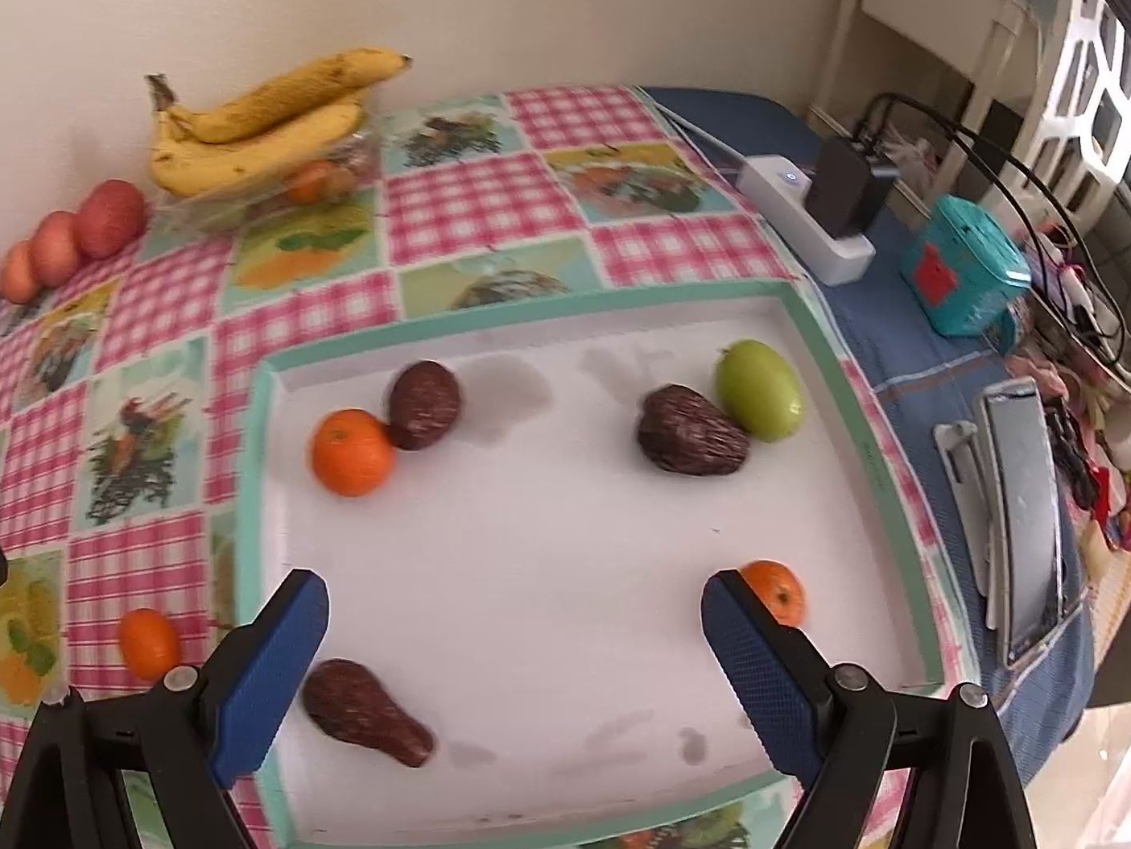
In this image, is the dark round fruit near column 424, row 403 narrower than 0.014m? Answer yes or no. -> No
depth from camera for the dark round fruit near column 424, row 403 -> Roughly 20.1cm from the viewpoint.
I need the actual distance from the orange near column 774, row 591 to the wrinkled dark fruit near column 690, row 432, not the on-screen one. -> Looks like 7.3cm.
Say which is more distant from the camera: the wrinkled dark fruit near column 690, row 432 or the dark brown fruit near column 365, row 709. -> The wrinkled dark fruit, it's more distant.
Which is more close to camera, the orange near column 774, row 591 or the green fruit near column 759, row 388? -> Going with the orange.
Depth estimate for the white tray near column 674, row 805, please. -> It's about 13.9cm away.
